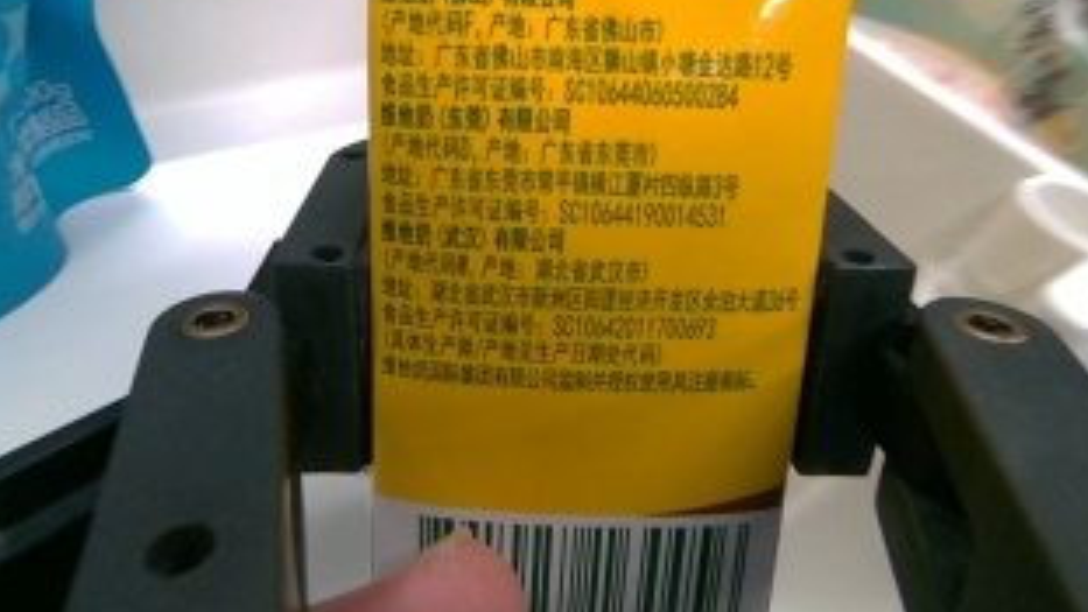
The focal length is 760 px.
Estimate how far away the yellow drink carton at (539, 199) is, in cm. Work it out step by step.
Real size ≈ 4.6 cm
Opposite edges: (369, 199), (823, 199)
Size in the image = 823 − 369 = 454 px
Depth = focal length × real size / size in the image = 760 × 4.6 / 454 = 7.7 cm
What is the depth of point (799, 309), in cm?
7.9
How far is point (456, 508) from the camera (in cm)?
8.2
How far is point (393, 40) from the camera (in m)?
0.07
